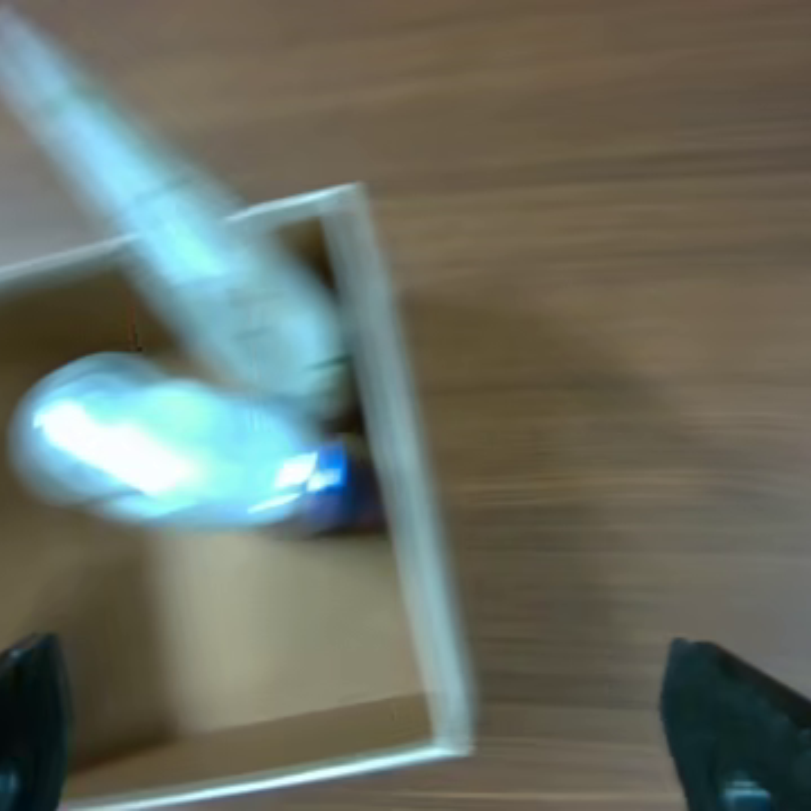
Is the box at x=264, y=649 on the left or right of the gripper as seen in the photo?
Left

find the forward offset of the box from the fingertips along the tool axis
I need it in inches. Round it. Write numbers in words.
Seven inches

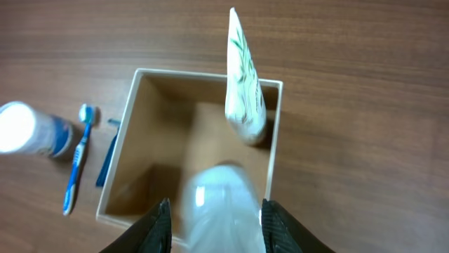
Is the white Pantene sachet on the left or right of the gripper as seen in the photo?
Right

find the forward offset of the toothbrush at x=86, y=115 from the fingertips along the tool axis
I need it in inches. Round it. Write numbers in words.
Twelve inches

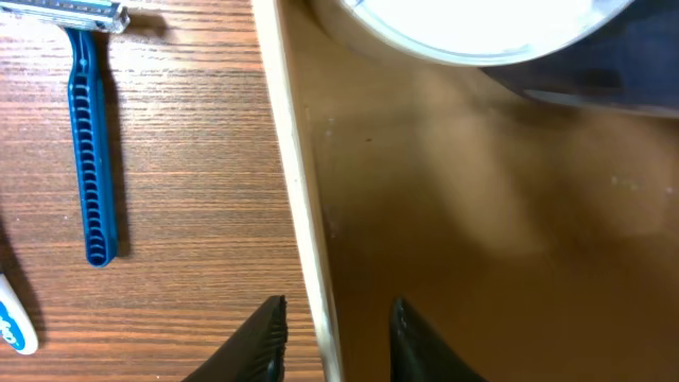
Is the toothbrush at x=17, y=330 on the left or right of the gripper as seen in the photo?
Left

find the forward offset of the toothbrush at x=17, y=330 from the fingertips along the tool axis
I need it in inches. Round it. Write numbers in words.
Two inches

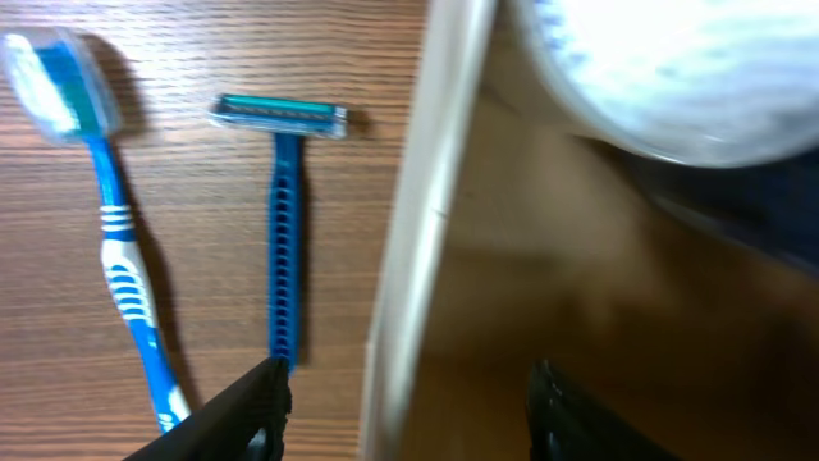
Is the toothbrush at x=53, y=71 on the left or right of the gripper as seen in the photo?
Left

find the forward offset of the toothbrush at x=53, y=71 from the fingertips along the tool axis
I need it in inches. Round it. Write numbers in words.
Three inches

